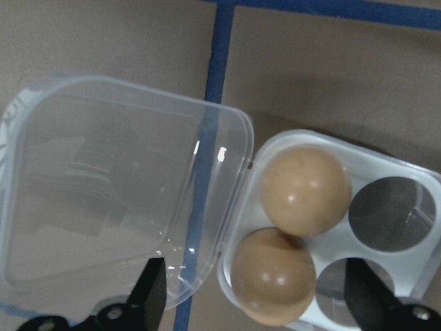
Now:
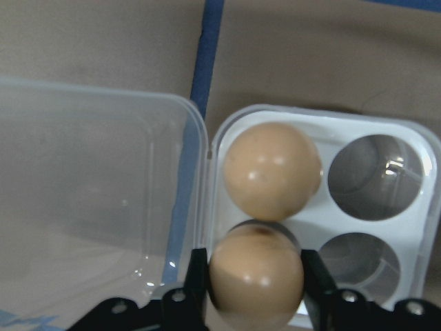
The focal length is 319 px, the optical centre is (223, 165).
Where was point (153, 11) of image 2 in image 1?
[166, 36]
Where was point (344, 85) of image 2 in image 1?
[347, 100]
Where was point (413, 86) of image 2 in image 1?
[412, 100]
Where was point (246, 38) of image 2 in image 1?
[253, 58]
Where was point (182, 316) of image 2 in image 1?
on the gripper
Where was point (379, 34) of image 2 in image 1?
[379, 51]
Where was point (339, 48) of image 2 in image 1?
[341, 66]
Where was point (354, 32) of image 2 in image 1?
[355, 50]
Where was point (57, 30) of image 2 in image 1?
[78, 56]
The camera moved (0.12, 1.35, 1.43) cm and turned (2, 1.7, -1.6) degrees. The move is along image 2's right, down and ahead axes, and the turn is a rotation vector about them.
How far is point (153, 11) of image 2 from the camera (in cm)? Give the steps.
Match in image 1: (166, 36)
Lens distortion: small
Corrected for the turn = (166, 36) rotated by (-2, -1.7, 1.6) degrees = (160, 46)
Parallax in y = 46 - 11 = 35 px
Pixels from centre = 46 - 165 = -119 px
Depth = (focal length * move down - pixels from centre * move ahead) / parallax = (319 * 1.35 - (-119) * 1.43) / 35 = (430.65 - (-170.17)) / 35 = 600.82 / 35 = 17.2 cm
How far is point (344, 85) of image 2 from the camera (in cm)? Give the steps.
Match in image 1: (347, 100)
Lens distortion: small
Corrected for the turn = (347, 100) rotated by (-2, -1.7, 1.6) degrees = (337, 115)
Parallax in y = 115 - 85 = 30 px
Pixels from centre = 115 - 165 = -50 px
Depth = (focal length * move down - pixels from centre * move ahead) / parallax = (319 * 1.35 - (-50) * 1.43) / 30 = (430.65 - (-71.5)) / 30 = 502.15 / 30 = 16.7 cm
